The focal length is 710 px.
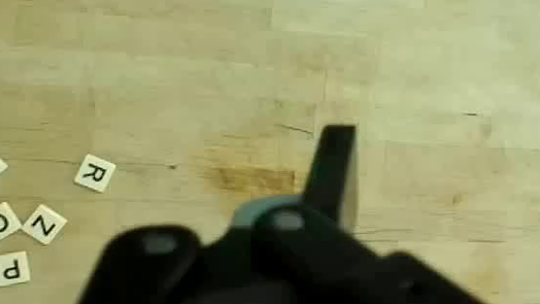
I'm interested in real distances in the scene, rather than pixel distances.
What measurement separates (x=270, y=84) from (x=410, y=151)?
0.107m

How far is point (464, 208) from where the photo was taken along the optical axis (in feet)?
1.647

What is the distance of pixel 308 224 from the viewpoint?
0.118 m

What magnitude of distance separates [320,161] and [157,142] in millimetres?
350

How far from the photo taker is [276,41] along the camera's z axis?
1.561 feet

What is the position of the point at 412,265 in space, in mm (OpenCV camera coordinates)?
(19, 15, 96)

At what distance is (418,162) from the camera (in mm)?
495

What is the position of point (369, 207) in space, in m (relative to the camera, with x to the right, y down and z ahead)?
(0.069, 0.039, 0.497)

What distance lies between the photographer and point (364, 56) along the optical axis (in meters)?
0.481

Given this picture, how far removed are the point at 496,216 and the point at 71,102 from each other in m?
0.296

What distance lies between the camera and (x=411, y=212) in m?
0.500

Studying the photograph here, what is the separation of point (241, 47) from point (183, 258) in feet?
1.226

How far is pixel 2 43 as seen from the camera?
466mm

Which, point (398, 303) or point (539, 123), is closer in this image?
point (398, 303)

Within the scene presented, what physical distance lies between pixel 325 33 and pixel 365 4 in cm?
3.4

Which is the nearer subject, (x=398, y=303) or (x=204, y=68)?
(x=398, y=303)

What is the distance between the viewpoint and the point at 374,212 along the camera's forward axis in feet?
1.633

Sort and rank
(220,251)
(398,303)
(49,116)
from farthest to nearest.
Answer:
(49,116) → (220,251) → (398,303)

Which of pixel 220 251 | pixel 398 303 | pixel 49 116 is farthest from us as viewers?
pixel 49 116

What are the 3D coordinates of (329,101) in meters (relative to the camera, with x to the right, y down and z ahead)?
(0.040, -0.034, 0.484)

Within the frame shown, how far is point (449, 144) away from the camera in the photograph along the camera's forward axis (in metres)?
0.494

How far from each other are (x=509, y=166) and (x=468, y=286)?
9.1cm
